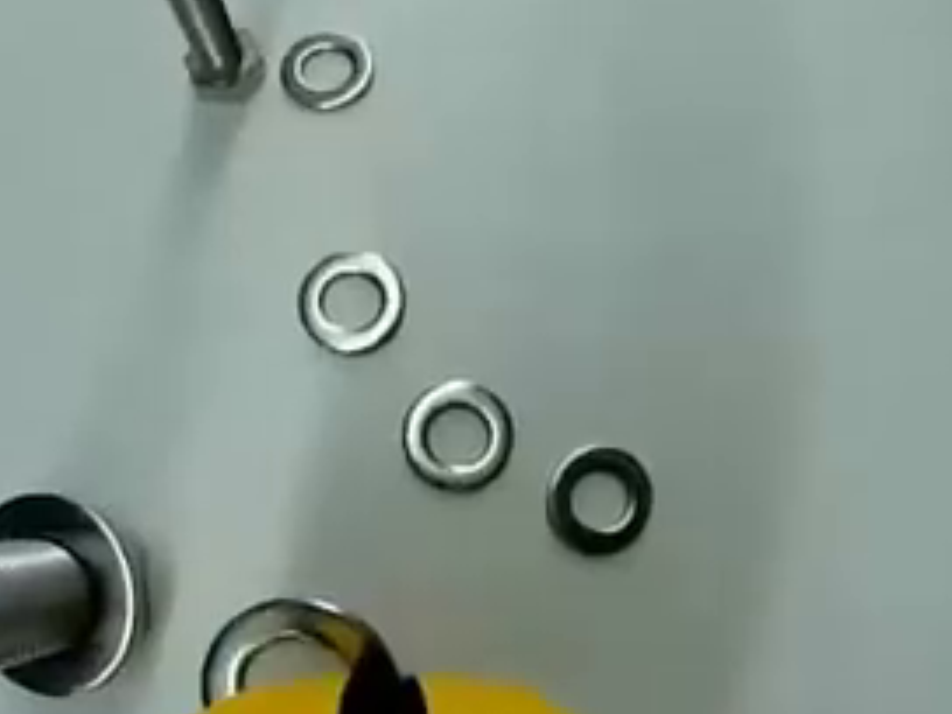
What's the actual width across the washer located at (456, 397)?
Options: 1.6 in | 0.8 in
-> 0.8 in
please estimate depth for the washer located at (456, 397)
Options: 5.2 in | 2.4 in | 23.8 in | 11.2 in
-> 5.2 in
